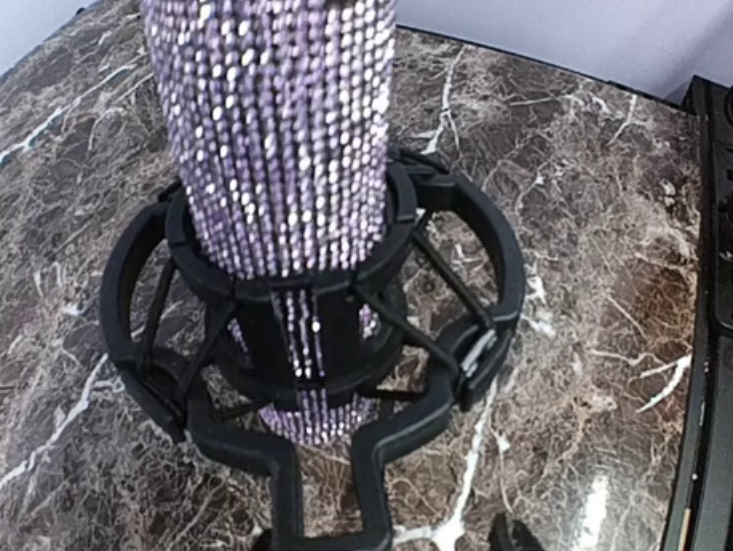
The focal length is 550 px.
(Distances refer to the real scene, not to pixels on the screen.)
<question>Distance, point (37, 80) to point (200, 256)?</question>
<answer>About 52.7 centimetres.</answer>
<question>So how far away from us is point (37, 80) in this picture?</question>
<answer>About 48.0 centimetres.</answer>
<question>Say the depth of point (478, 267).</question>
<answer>About 33.8 centimetres.</answer>
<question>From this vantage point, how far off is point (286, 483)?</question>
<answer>About 8.7 centimetres.</answer>
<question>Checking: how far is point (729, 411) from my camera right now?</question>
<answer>About 27.4 centimetres.</answer>
